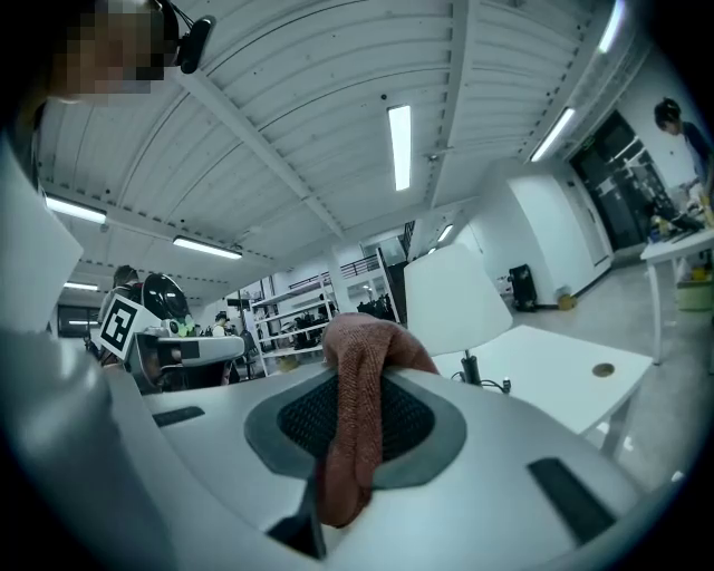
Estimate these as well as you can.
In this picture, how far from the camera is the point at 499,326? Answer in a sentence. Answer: The distance between the lens and the point at 499,326 is 9.0 in.
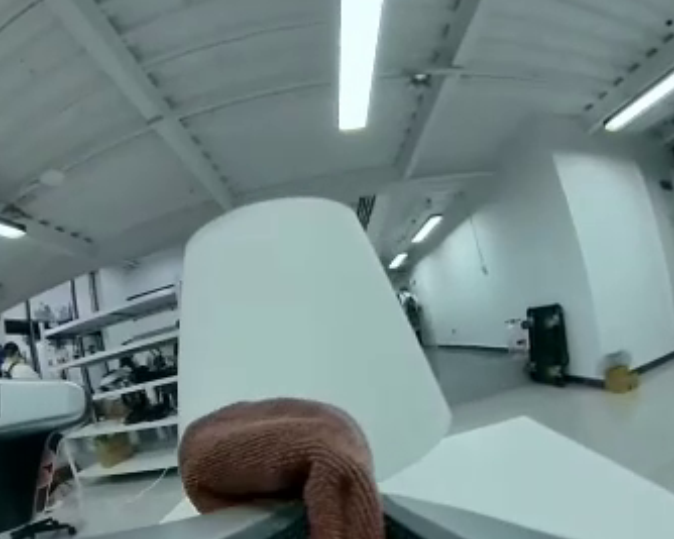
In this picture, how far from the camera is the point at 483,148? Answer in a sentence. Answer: The distance between the lens and the point at 483,148 is 135.9 in.
